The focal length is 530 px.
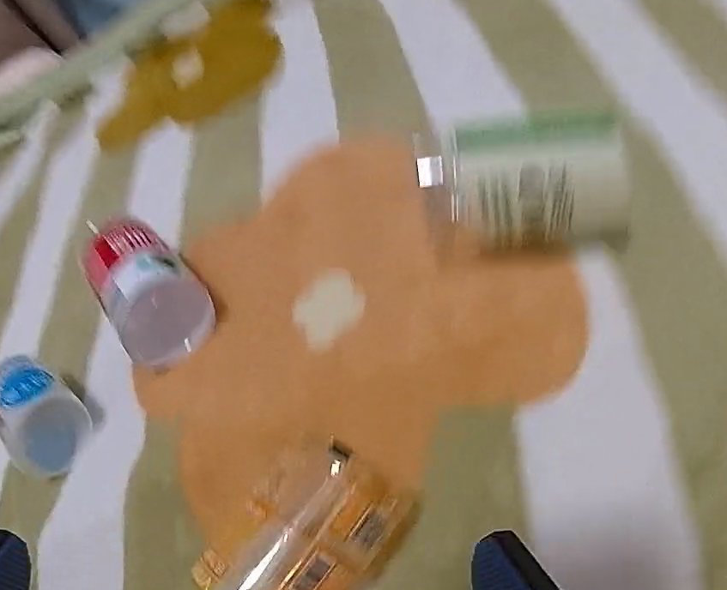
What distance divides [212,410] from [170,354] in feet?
0.19

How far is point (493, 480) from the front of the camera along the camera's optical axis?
0.21m

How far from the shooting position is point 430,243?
0.29 m

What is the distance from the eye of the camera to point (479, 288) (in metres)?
0.27

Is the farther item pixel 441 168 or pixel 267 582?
pixel 441 168

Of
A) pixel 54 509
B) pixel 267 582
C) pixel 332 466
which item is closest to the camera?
pixel 267 582

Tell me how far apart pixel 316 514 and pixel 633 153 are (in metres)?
0.27

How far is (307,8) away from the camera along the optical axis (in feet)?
1.66

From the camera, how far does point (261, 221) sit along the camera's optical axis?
36.2 cm

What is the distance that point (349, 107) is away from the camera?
39.7 centimetres

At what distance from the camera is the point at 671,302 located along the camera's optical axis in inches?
8.80

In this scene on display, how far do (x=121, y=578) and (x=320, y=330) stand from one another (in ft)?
0.61

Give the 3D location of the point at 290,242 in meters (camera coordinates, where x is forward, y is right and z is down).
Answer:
(0.339, -0.046, -0.034)

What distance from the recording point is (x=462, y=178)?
0.24 m

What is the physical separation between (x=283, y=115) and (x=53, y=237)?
0.863 ft

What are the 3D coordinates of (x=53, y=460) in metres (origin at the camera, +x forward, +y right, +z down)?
(0.301, -0.209, 0.109)

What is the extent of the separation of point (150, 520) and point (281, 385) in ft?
0.37

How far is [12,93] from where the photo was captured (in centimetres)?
64.5

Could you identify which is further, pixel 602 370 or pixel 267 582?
pixel 602 370

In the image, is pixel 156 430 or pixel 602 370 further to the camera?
pixel 156 430

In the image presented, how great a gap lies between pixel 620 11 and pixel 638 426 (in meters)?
0.33

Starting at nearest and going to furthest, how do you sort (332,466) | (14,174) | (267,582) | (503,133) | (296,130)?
(267,582)
(332,466)
(503,133)
(296,130)
(14,174)

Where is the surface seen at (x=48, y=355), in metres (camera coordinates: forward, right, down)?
(0.373, -0.255, 0.043)
